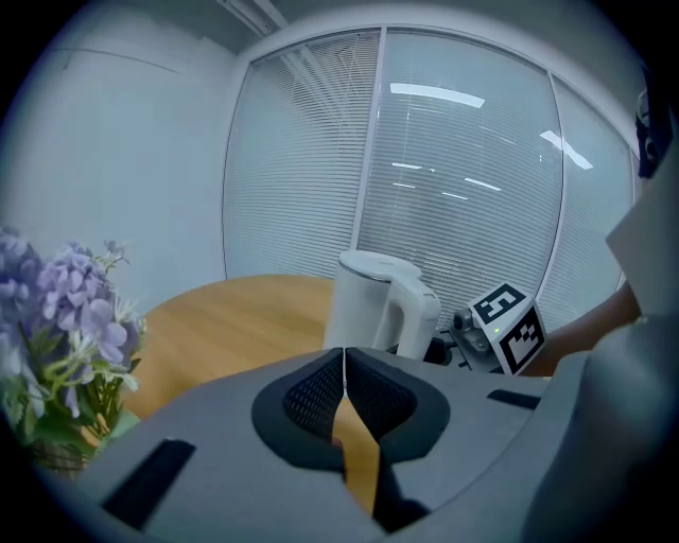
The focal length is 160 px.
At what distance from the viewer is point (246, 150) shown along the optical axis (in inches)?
32.85

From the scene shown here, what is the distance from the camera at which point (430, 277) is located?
29.45 inches

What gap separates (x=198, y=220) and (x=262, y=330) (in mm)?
1129

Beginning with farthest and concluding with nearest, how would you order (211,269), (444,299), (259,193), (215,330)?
(211,269) → (259,193) → (444,299) → (215,330)

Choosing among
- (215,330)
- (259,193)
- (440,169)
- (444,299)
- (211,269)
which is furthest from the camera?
(211,269)

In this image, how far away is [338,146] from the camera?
27.53 inches

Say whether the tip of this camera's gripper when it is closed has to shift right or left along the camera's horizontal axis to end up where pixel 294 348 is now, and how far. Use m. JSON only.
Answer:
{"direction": "left", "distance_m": 0.113}

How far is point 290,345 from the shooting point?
1.139 feet

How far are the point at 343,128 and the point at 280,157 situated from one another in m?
0.393

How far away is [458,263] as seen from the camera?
0.685 metres

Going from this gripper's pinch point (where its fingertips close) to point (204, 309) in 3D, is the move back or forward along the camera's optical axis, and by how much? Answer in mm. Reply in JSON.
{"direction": "forward", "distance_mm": 281}

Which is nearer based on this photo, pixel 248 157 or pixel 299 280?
pixel 299 280

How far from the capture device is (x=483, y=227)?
60.2cm

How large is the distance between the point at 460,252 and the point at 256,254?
121.8 cm

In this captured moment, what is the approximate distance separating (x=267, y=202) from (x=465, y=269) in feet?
3.833

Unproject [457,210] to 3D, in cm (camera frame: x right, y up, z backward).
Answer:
(55.1, 28.1, -62.6)

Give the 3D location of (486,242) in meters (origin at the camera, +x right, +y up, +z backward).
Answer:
(0.711, 0.137, -0.613)

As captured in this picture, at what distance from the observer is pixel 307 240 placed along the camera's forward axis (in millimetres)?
889

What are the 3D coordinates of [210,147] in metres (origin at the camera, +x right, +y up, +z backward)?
(-0.931, 0.883, -0.791)

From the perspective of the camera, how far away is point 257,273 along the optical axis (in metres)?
1.068

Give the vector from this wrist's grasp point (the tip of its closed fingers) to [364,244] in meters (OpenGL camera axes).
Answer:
(0.116, 0.186, -0.692)

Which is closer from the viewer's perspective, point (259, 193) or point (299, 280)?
point (299, 280)

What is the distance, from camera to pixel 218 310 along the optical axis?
40.3 centimetres

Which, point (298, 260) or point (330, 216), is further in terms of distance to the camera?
point (298, 260)

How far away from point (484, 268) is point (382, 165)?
2.364 ft

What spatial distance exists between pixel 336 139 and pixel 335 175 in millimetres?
199

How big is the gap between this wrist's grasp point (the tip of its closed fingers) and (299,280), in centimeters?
59.2
